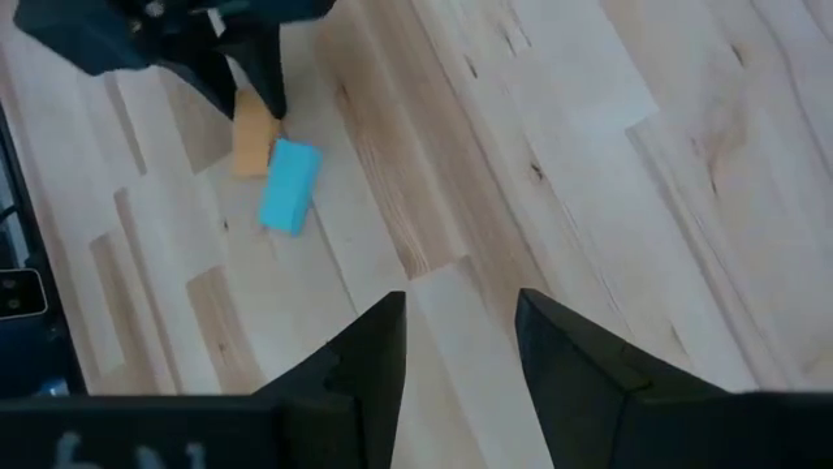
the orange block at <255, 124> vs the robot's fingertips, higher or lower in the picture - higher
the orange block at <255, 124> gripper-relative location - 129 millimeters to the left, 26 millimeters up, 213 millimeters forward
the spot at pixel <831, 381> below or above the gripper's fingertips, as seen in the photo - below
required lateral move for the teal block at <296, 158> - left
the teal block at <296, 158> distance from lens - 289 millimeters
